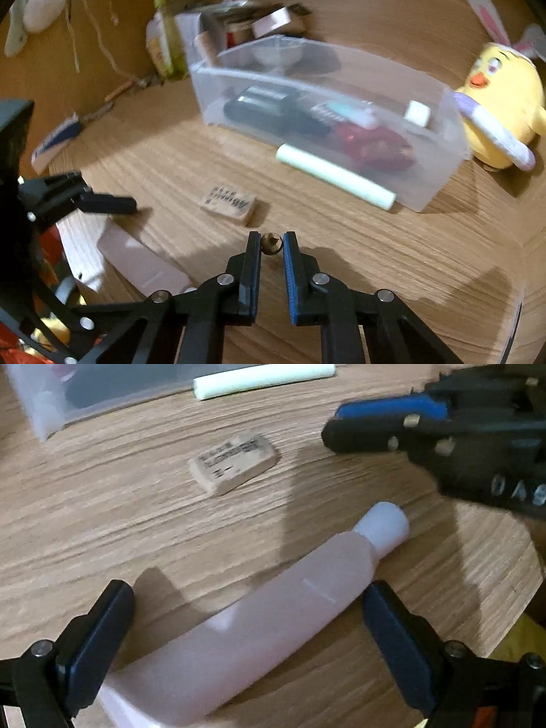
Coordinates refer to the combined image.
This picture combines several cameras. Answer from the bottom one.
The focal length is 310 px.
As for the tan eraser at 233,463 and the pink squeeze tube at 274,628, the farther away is the tan eraser.
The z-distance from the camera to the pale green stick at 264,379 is 21 centimetres.
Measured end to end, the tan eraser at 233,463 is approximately 4 centimetres.
